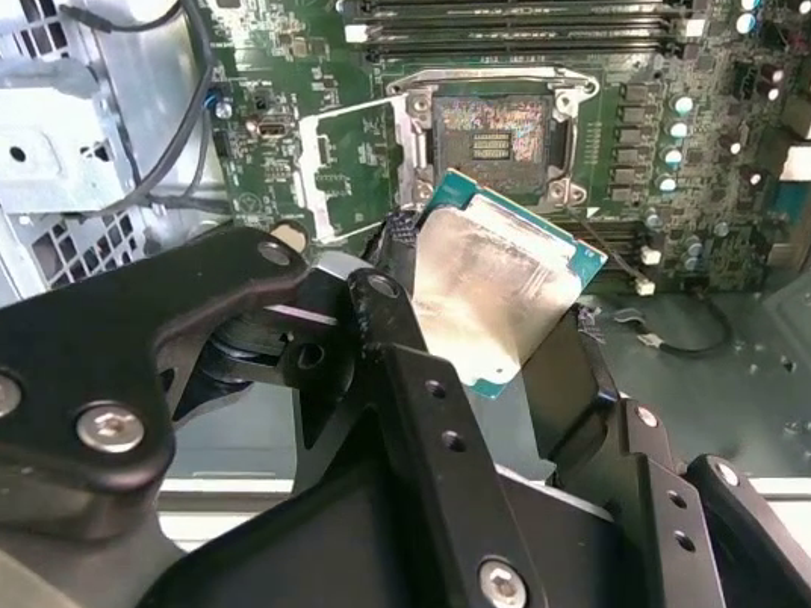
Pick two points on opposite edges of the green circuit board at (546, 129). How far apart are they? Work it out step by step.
True size ≈ 28.6 cm
Endpoints: (215, 129), (789, 129)
Apparent size = 789 - 215 = 574 px
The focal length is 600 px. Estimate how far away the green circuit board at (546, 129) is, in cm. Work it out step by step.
Distance from the camera = focal length * true size / apparent size = 600 * 28.6 / 574 = 29.9 cm
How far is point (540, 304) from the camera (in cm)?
14.8
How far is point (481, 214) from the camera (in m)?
0.136
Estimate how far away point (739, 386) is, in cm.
29.1
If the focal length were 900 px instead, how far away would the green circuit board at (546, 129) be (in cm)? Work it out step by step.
Distance from the camera = focal length * true size / apparent size = 900 * 28.6 / 574 = 44.8 cm
